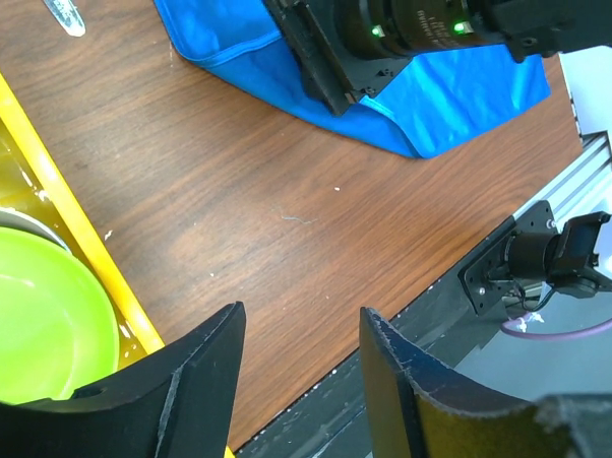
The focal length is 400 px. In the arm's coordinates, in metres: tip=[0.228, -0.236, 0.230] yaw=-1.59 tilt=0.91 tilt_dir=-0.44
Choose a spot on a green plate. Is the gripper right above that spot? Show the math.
Green plate: pixel (55, 339)
Going straight down, the gripper lands at: (191, 266)
Gap right in the image ≈ -0.092 m
Gap up in the image ≈ -0.035 m
Image right, in the arm's axes = (cos(yaw), sin(yaw)) = (cos(-1.59), sin(-1.59)) = (-0.019, -1.000)
Image up, in the arm's axes = (-sin(yaw), cos(yaw)) = (1.000, -0.019)
Move = gap right × image right + gap up × image up = -0.092 × (-0.019, -1.000) + (-0.035) × (1.000, -0.019) = (-0.033, 0.093) m
Goal = tip + move = (0.228, -0.236) + (-0.033, 0.093) = (0.195, -0.143) m
Distance to move = √((-0.033)² + 0.093²) = 0.099 m
Lined up (within 0.02 m)? 0.099 ≥ 0.02, so no
